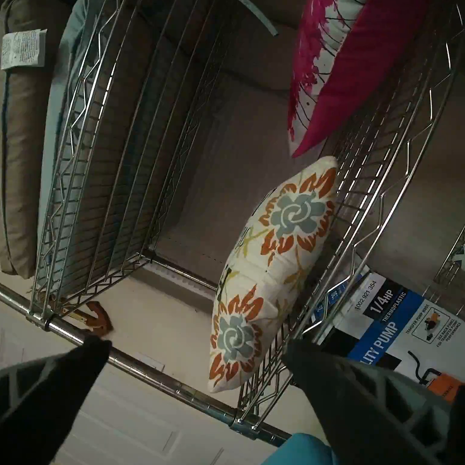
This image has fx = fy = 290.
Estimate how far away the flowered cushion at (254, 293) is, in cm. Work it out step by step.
Actual size ≈ 31.1 cm
Edges: (208, 383), (324, 157)
Apparent size = √((324 - 208)² + (383 - 157)²) = 254 px
Depth = focal length · actual size / apparent size = 290 · 31.1 / 254 = 35.5 cm
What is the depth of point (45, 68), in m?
0.37
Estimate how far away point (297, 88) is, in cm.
48.1
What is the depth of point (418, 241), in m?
0.72
